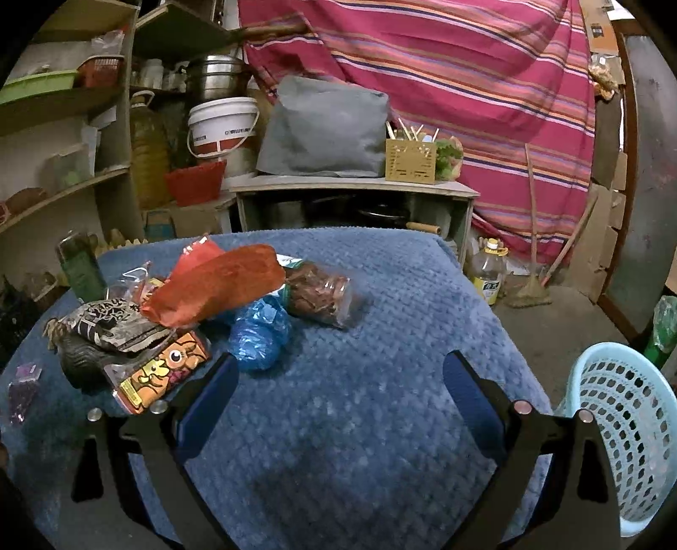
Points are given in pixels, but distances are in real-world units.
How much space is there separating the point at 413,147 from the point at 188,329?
74.4 centimetres

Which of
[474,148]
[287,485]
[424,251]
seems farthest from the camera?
[474,148]

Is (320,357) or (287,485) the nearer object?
(287,485)

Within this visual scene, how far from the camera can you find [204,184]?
2.414ft

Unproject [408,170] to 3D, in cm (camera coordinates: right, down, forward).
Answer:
(20.9, -32.3, 72.1)

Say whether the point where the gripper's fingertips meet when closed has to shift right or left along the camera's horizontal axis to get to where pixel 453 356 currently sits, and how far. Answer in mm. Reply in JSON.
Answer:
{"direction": "right", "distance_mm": 47}

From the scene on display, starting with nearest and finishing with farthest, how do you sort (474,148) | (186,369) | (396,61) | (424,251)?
(186,369), (424,251), (396,61), (474,148)

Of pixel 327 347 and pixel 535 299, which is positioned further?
pixel 535 299

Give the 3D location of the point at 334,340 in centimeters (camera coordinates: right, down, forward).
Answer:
(-0.5, 5.9, 23.9)

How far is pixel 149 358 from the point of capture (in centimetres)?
17.5

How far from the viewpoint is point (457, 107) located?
877 millimetres

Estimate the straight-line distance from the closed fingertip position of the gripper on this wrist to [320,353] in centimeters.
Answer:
10.2

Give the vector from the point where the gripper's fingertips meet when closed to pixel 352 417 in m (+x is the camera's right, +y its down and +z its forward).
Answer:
(0.008, 0.063, 0.037)

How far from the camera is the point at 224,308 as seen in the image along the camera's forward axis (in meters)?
0.220

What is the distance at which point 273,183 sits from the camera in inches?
29.77

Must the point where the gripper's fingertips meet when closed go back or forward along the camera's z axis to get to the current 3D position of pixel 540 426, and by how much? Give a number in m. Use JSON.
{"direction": "back", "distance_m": 0.079}

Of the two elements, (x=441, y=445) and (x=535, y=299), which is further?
(x=535, y=299)

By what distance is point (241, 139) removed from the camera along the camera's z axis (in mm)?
863

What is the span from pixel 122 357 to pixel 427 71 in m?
1.281

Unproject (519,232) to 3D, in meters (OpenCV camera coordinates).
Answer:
(0.944, -0.239, 1.115)

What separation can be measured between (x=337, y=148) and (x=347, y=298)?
674 millimetres

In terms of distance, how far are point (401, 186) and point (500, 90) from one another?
0.835 metres

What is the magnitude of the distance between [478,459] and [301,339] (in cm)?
18.4

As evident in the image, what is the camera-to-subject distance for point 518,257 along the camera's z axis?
1177mm

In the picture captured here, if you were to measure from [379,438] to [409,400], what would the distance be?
0.131 ft

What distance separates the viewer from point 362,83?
0.873m

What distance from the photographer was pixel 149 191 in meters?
0.743
